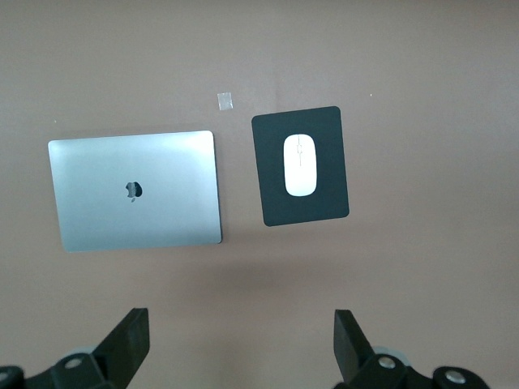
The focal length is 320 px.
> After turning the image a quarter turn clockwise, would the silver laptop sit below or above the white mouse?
Above
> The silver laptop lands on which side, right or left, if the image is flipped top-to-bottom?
Left
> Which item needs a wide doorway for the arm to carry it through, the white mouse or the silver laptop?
The silver laptop
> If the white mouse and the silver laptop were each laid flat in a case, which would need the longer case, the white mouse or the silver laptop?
The silver laptop
